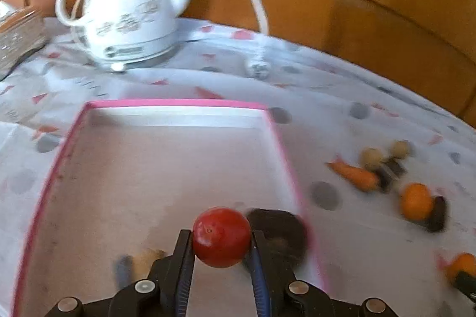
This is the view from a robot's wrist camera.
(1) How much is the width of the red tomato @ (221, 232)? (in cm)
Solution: about 2.5 cm
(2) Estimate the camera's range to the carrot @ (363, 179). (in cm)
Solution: about 22.8 cm
